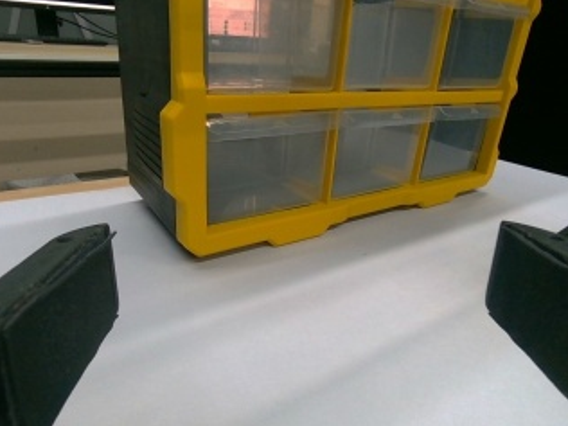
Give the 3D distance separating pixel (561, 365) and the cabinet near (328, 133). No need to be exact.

10 inches.

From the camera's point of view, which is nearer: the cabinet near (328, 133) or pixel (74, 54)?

The cabinet near (328, 133).

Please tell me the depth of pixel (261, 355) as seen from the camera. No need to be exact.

8 inches.

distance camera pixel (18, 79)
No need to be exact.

44 inches.

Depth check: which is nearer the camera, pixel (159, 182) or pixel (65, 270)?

Pixel (65, 270).

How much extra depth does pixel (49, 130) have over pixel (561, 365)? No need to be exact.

45 inches.

